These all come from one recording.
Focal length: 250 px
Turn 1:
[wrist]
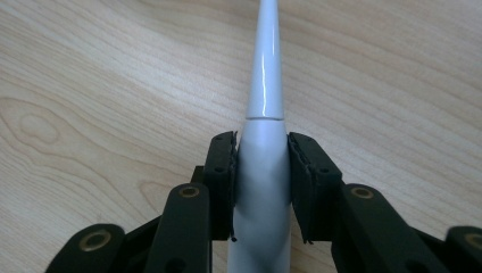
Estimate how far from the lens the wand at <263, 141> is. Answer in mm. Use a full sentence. The picture puts the wand at <263, 141> at a depth of 88 millimeters.
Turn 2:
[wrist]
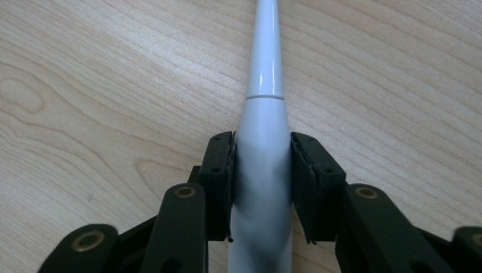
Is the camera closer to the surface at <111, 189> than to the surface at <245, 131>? no
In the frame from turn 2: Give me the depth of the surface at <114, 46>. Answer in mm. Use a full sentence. The scene depth at the surface at <114, 46> is 117 millimeters.
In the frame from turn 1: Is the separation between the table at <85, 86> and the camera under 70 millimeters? no
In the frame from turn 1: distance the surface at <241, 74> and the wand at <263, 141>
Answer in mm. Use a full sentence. Going straight from the surface at <241, 74> to the wand at <263, 141> covers 56 millimeters.
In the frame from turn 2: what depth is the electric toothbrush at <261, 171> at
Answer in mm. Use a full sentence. The depth of the electric toothbrush at <261, 171> is 81 millimeters.
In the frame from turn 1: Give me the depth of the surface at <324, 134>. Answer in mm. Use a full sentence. The range from the camera to the surface at <324, 134> is 124 millimeters.
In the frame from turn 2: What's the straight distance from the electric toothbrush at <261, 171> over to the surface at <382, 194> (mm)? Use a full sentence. The distance separating the electric toothbrush at <261, 171> and the surface at <382, 194> is roughly 35 millimeters.
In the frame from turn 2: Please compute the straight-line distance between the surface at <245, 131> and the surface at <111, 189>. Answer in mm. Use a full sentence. distance from the surface at <245, 131> to the surface at <111, 189> is roughly 72 millimeters
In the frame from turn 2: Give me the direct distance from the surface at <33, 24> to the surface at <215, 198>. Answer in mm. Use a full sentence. The distance from the surface at <33, 24> to the surface at <215, 198> is 127 millimeters.
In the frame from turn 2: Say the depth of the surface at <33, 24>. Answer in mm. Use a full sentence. Seen from the camera, the surface at <33, 24> lies at a depth of 118 millimeters.
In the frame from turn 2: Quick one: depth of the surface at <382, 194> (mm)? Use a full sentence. The distance between the camera and the surface at <382, 194> comes out to 65 millimeters.
